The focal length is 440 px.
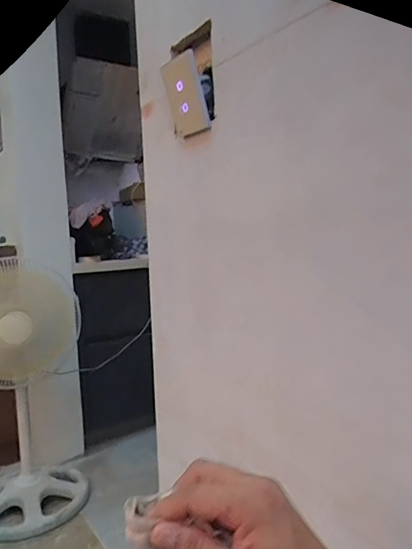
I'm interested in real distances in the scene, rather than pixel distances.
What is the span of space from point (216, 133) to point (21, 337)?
1.08 meters

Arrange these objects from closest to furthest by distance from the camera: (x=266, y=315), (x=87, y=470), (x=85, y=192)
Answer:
(x=266, y=315)
(x=87, y=470)
(x=85, y=192)

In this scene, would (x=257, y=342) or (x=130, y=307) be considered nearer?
(x=257, y=342)

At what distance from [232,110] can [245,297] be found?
0.28 metres

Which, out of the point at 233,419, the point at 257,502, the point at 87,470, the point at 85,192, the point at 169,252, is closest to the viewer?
the point at 257,502

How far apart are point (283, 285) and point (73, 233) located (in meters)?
1.52

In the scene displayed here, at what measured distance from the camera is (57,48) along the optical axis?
172.8cm

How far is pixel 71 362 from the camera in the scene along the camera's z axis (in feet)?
5.93

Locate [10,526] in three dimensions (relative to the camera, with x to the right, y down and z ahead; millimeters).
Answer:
(-651, 837, 1459)

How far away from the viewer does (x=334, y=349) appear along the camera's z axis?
552 mm

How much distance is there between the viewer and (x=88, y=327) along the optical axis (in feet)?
6.70

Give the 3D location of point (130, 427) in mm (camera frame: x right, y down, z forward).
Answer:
(-349, 710, 2035)

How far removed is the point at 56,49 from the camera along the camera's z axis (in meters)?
1.70

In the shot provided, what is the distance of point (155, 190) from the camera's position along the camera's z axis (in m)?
0.86

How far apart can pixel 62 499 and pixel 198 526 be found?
1507mm

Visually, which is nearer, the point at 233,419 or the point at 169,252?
the point at 233,419

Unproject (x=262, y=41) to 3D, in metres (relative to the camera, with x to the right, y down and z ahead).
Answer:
(0.073, -0.301, 0.566)

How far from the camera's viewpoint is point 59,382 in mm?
1890

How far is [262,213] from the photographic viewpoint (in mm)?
590

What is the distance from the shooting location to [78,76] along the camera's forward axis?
1973 mm

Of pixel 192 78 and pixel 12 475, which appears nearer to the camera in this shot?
pixel 192 78

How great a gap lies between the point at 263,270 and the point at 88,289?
1.47 metres

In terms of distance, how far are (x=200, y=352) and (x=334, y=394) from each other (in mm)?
289
